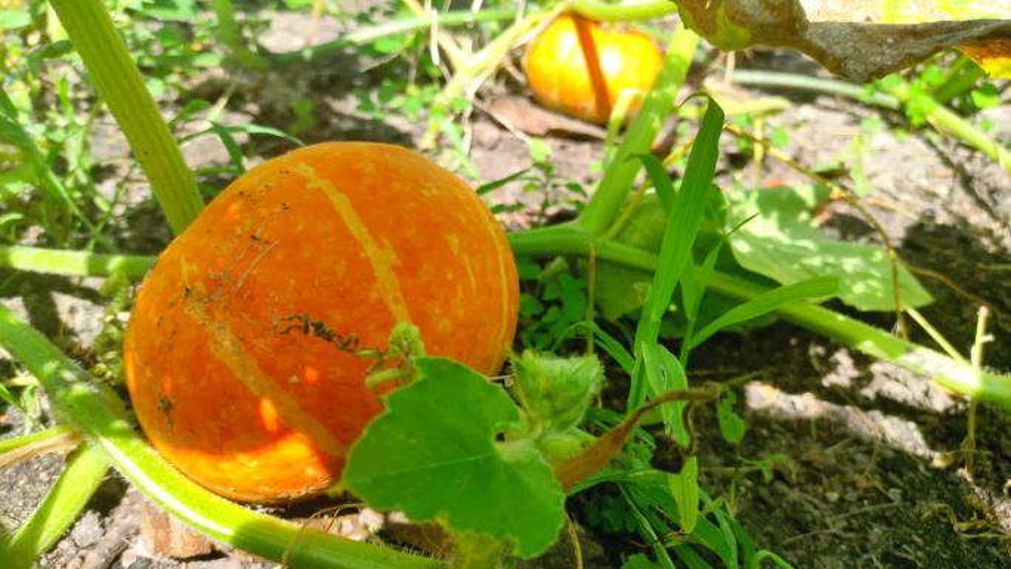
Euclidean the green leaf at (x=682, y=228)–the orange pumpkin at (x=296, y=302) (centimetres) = 20
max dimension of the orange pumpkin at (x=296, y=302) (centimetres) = 20
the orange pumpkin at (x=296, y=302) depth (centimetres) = 67
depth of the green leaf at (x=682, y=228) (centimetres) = 73
